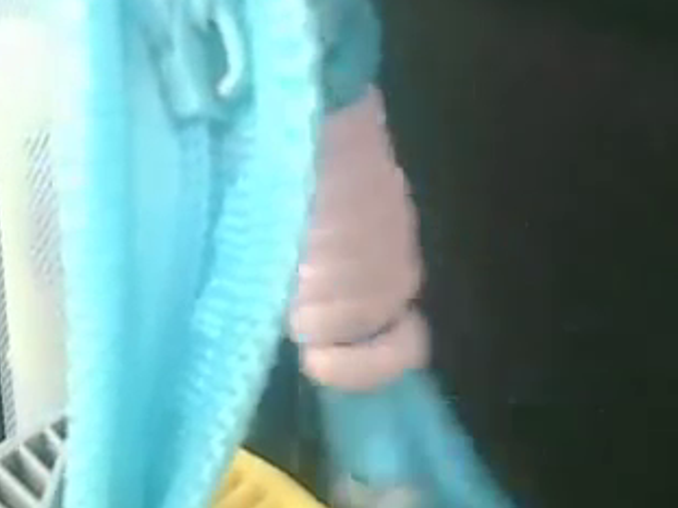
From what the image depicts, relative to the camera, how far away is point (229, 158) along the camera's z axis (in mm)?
104

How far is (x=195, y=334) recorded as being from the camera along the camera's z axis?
103 millimetres

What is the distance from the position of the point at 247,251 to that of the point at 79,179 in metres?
0.02

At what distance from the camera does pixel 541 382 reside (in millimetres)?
290

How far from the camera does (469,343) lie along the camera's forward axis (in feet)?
0.99

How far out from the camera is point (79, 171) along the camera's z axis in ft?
0.31

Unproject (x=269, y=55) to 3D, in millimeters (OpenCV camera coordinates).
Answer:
(-7, -20, 101)

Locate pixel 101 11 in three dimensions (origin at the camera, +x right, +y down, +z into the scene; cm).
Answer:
(-2.3, -2.4, 9.4)

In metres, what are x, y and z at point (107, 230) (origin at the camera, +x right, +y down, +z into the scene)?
(-0.023, -0.002, 0.097)

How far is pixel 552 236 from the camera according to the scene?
31.9 cm

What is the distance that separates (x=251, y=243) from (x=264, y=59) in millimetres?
19

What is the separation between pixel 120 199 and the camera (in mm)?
98

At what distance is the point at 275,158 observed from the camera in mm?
102

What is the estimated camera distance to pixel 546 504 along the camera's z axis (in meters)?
0.27

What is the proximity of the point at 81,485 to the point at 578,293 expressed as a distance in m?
0.23

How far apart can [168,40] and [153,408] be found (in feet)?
0.12
